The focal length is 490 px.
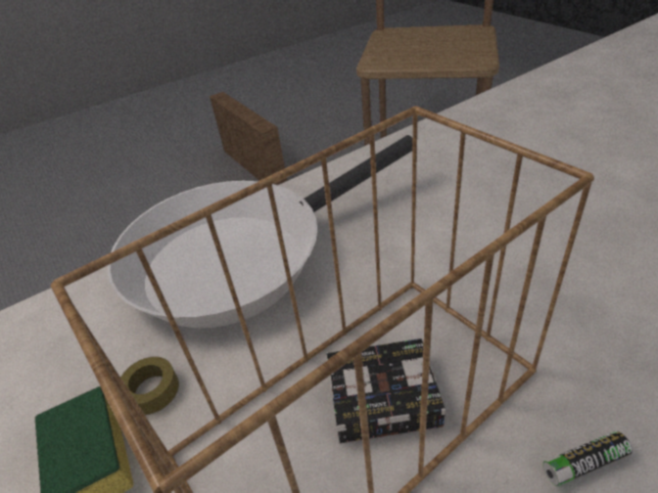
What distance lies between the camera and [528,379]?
0.430m

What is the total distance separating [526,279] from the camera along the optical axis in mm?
320

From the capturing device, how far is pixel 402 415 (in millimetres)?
390

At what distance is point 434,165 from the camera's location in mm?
716

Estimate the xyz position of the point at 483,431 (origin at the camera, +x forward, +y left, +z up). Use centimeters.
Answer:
(40.2, -12.8, -15.3)

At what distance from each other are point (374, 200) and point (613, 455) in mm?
268

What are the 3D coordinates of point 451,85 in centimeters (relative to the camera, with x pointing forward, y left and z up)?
(247.5, -62.5, 81.9)

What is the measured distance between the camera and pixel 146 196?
1.963m

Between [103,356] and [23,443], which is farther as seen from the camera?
[23,443]

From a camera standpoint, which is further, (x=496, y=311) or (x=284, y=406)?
(x=496, y=311)

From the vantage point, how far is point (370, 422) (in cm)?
39.0

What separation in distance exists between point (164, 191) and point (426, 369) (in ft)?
6.119

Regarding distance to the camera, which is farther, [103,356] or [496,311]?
[496,311]

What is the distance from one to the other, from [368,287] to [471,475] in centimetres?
22.1

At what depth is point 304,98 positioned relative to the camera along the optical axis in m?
2.535

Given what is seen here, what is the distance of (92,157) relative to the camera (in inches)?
88.99

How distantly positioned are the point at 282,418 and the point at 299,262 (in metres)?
0.195
